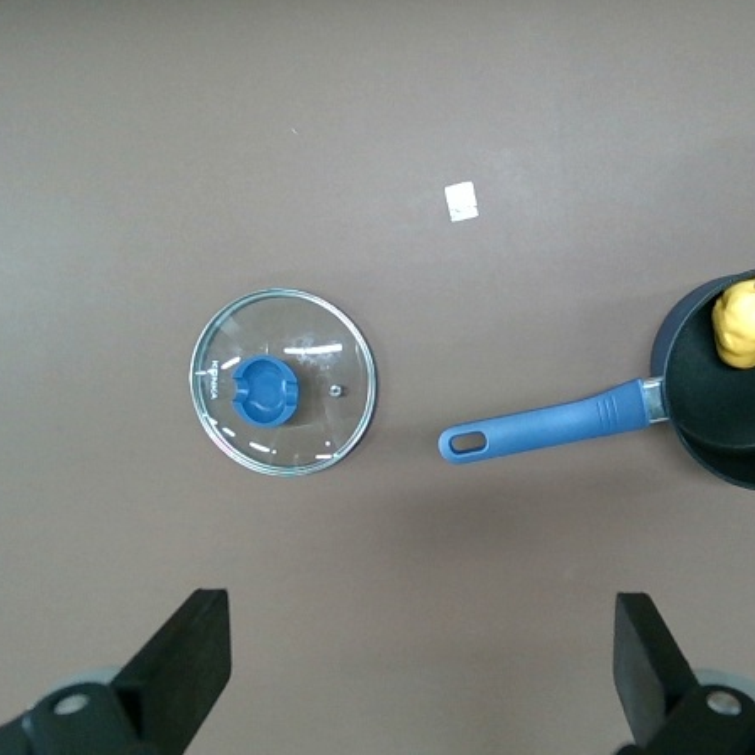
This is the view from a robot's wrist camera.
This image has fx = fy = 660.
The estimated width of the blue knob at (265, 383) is 50 mm.
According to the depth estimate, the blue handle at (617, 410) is 491 mm from the camera.
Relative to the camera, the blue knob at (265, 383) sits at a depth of 547 mm.
